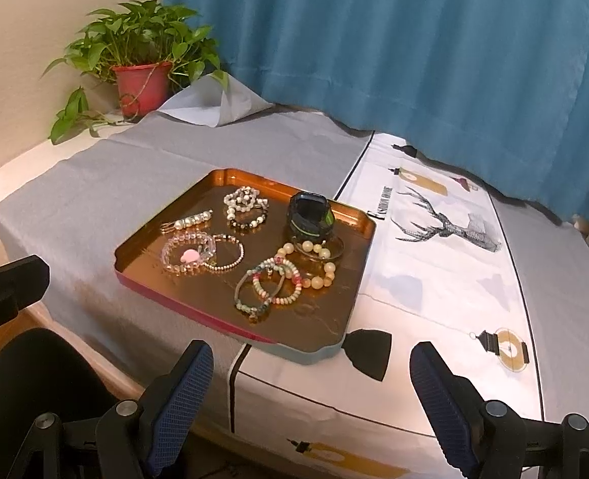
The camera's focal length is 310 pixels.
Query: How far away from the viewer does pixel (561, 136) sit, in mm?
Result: It's 491 millimetres away.
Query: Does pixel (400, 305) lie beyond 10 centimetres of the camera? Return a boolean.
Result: True
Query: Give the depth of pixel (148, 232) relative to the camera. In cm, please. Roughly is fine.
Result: Close to 35 centimetres.
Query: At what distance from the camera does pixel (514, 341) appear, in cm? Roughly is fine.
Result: About 30 centimetres from the camera.
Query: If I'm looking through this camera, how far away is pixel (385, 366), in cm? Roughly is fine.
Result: I'd estimate 26 centimetres.
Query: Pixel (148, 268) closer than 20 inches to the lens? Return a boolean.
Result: True
